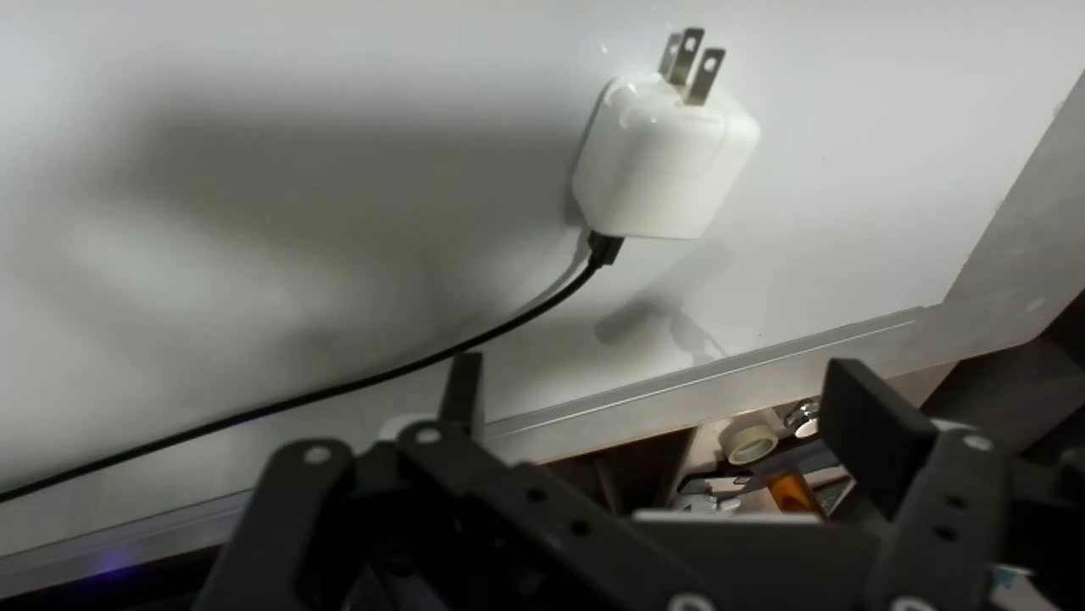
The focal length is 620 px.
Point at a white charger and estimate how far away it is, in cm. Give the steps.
Position in the image: (668, 145)
Edge pixels: (611, 235), (722, 49)
Apparent size = √((722 − 611)² + (235 − 49)²) = 217 px
Real size ≈ 6.2 cm
Distance = focal length × real size ÷ apparent size = 620 × 6.2 ÷ 217 = 17.7 cm
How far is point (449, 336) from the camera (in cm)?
25.8
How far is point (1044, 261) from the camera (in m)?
0.36
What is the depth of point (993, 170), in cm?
27.4
